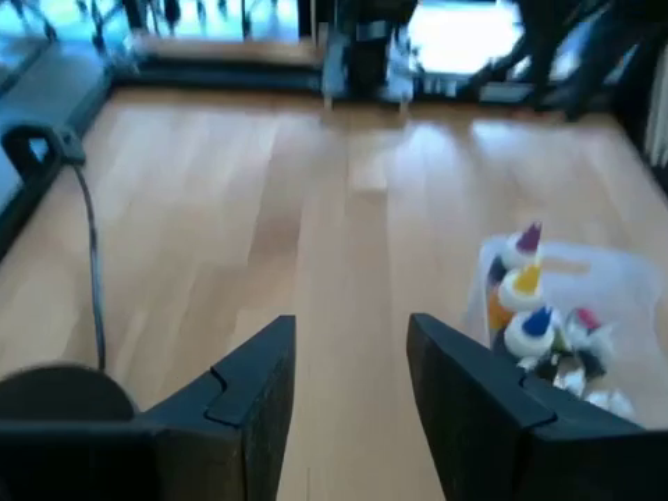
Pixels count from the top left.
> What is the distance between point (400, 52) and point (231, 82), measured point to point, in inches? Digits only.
9.3
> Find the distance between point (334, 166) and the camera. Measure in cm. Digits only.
53.1
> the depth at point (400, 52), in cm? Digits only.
62.2
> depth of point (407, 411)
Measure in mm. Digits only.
347
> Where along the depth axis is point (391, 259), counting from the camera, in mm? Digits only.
444
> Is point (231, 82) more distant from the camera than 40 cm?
Yes
